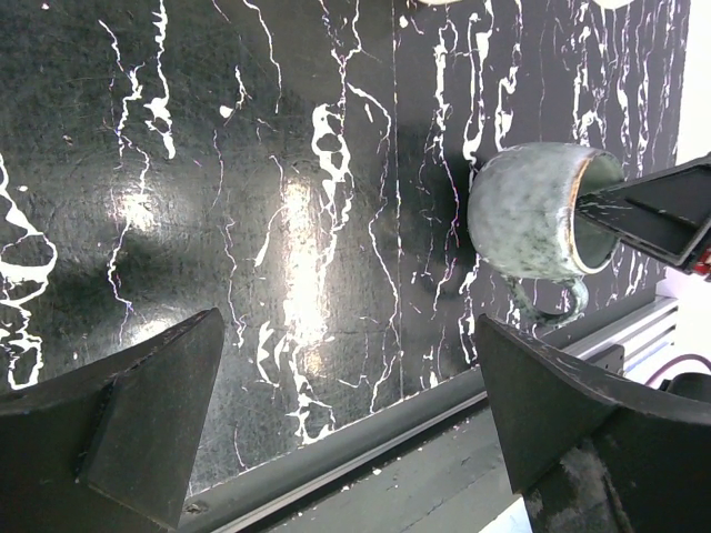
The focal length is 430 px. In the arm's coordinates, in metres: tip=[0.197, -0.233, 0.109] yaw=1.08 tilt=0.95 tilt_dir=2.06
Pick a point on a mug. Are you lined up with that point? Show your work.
Mug: at (527, 232)
Spot straight below the gripper: (236, 288)
Offset right in the image ≈ 0.168 m
Offset up in the image ≈ 0.029 m
Image right, in the arm's axes = (cos(yaw), sin(yaw)) = (cos(1.08), sin(1.08)) = (0.471, 0.882)
Image up, in the arm's axes = (-sin(yaw), cos(yaw)) = (-0.882, 0.471)
Move = offset right × image right + offset up × image up = 0.168 × (0.471, 0.882) + 0.029 × (-0.882, 0.471) = (0.054, 0.162) m
Goal = tip + move = (0.197, -0.233) + (0.054, 0.162) = (0.251, -0.071) m
Distance to move = √(0.054² + 0.162²) = 0.171 m
Lined up (within 0.02 m)? 0.171 ≥ 0.02, so no
